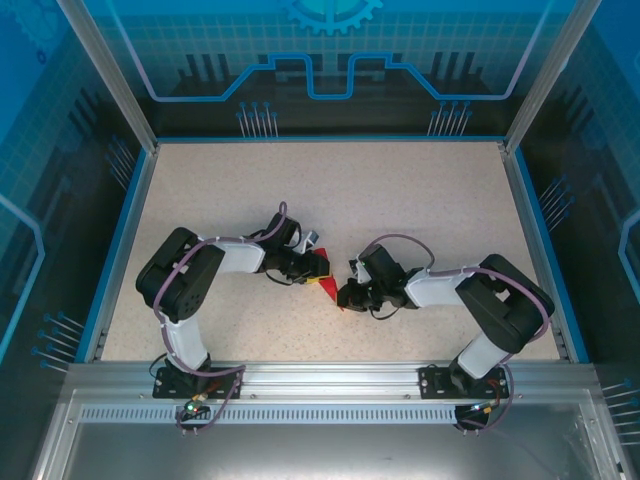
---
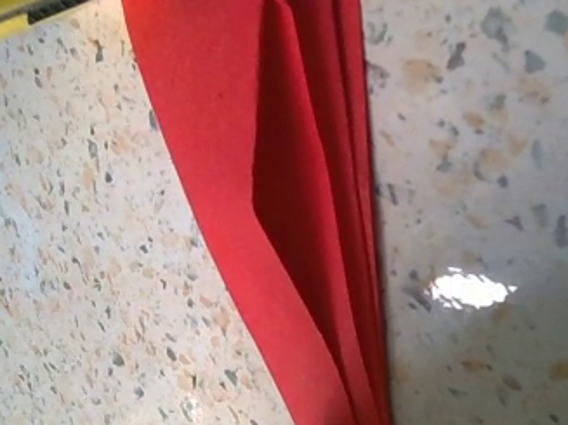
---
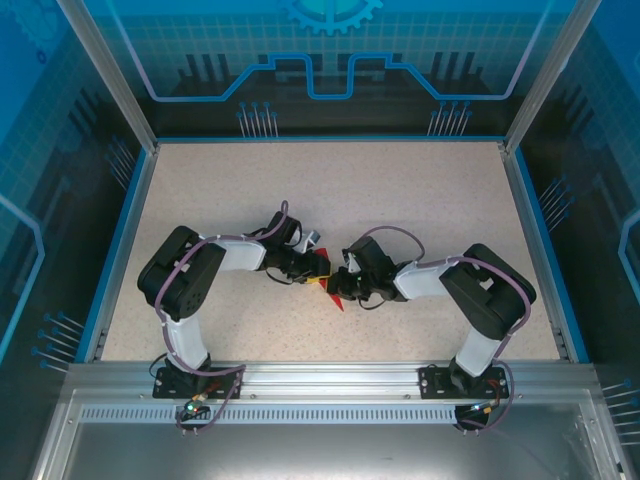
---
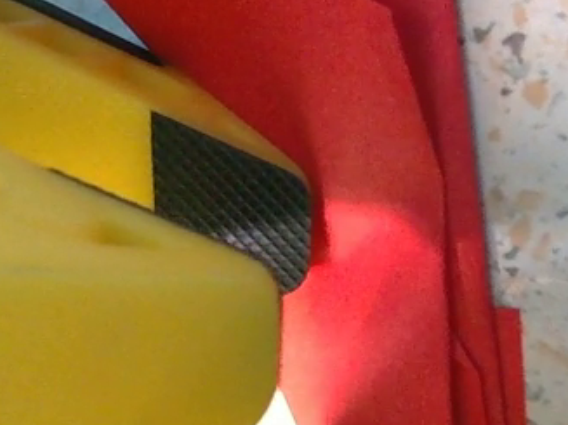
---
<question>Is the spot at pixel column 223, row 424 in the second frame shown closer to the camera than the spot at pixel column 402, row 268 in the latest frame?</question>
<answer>no</answer>
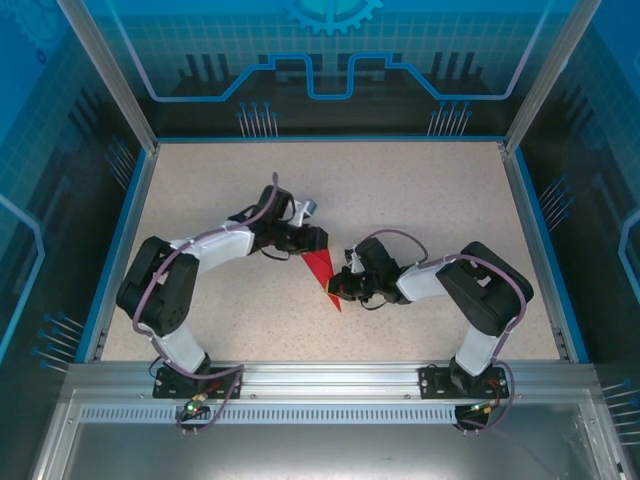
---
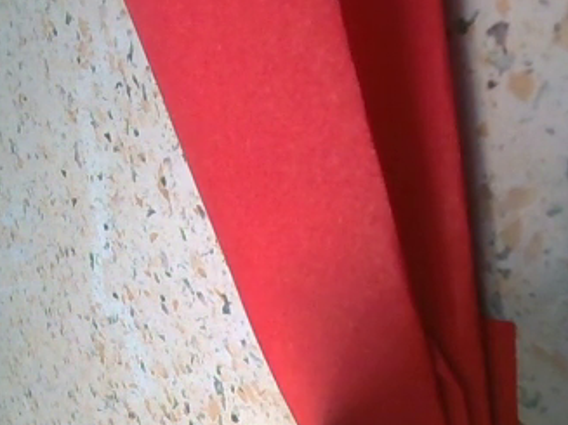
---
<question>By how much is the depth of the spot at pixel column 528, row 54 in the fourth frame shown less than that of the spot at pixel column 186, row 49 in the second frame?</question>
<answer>27 millimetres</answer>
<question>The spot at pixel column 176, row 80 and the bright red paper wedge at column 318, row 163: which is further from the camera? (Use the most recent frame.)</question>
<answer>the spot at pixel column 176, row 80</answer>
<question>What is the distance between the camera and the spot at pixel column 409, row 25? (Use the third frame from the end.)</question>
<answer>72 millimetres</answer>
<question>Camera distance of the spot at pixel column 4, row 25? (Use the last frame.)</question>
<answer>179 millimetres</answer>
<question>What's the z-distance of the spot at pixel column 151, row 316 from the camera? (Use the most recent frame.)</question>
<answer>139 millimetres</answer>
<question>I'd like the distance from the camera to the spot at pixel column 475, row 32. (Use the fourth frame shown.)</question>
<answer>68 millimetres</answer>
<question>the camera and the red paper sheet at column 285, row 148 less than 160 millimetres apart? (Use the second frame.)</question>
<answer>yes</answer>
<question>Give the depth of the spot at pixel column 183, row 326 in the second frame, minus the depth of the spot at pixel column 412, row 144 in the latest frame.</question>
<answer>44 millimetres</answer>
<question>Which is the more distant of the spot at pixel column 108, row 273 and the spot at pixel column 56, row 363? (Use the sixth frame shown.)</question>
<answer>the spot at pixel column 56, row 363</answer>
